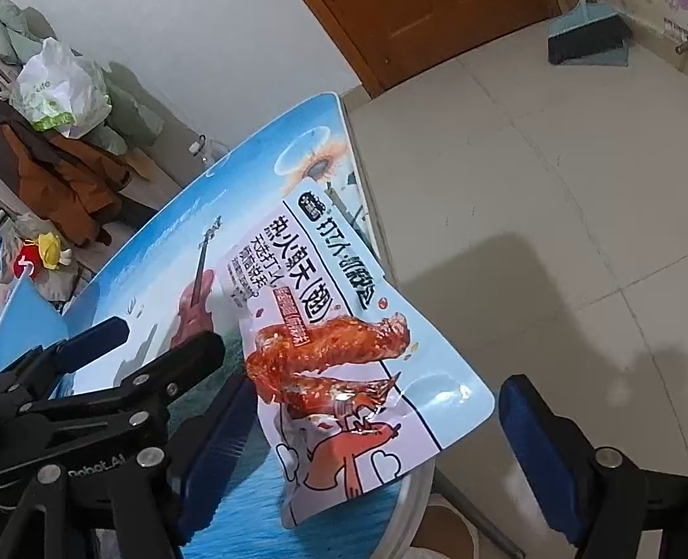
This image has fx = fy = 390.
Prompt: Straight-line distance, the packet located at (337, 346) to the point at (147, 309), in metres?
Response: 0.211 metres

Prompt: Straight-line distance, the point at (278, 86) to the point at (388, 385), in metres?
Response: 1.614 metres

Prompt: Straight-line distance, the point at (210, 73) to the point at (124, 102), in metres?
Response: 0.387 metres

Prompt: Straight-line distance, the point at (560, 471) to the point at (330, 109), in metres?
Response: 0.290 metres

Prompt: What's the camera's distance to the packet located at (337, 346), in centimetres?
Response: 13.5 centimetres

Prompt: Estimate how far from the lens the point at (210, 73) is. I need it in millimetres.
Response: 1380 millimetres

